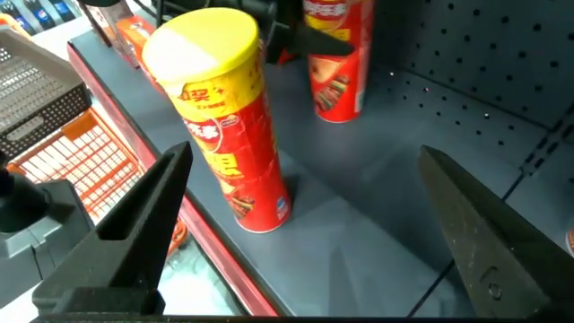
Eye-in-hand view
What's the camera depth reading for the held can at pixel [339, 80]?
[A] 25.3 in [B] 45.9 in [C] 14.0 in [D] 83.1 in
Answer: C
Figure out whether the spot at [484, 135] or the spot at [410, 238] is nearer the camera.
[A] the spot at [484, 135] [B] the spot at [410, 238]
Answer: B
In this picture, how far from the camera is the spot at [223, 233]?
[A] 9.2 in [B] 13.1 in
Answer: B
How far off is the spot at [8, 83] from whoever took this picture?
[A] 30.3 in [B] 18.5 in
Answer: A
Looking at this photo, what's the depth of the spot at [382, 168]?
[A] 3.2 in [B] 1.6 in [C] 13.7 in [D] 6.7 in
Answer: C
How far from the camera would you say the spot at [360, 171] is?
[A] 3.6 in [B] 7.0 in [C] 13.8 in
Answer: C
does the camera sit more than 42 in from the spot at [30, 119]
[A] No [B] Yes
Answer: A
